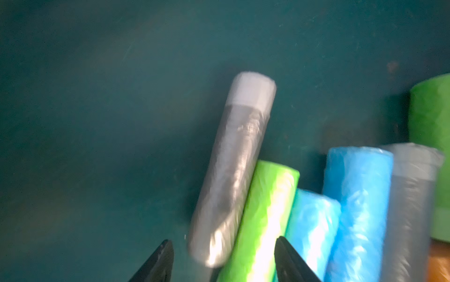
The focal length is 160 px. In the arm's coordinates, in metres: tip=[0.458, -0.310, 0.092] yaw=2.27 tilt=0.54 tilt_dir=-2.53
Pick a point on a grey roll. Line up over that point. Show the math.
Grey roll: pixel (233, 170)
Going straight down, the gripper lands at: (220, 217)
Gap right in the picture ≈ 0.011 m
Gap up in the picture ≈ 0.035 m
Picture right, in the arm's axes = (cos(yaw), sin(yaw)) = (cos(2.27), sin(2.27)) = (-0.644, 0.765)
Picture up, in the arm's axes = (-sin(yaw), cos(yaw)) = (-0.765, -0.644)
Move = gap right * picture right + gap up * picture up = 0.011 * (-0.644, 0.765) + 0.035 * (-0.765, -0.644) = (-0.034, -0.014) m
New position = tip + move = (0.458, -0.310) + (-0.034, -0.014) = (0.424, -0.324) m
Length of the move = sqrt((-0.034)^2 + (-0.014)^2) = 0.037 m
Lined up before the move (within 0.02 m)? 0.037 >= 0.02, so no
